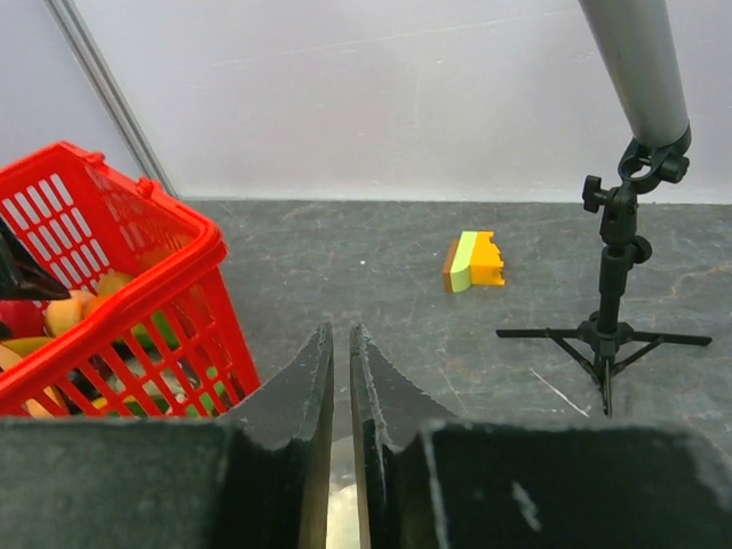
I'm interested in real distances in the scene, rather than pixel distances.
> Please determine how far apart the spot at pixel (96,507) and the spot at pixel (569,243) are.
The distance is about 64.6 cm.
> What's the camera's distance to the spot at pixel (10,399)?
I'd estimate 27.3 cm.
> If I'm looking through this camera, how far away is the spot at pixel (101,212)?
It's 64.2 cm away.
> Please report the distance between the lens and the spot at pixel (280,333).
60.8 cm from the camera.
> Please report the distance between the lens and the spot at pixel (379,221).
Close to 74.9 cm.
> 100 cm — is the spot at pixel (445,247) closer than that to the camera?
yes
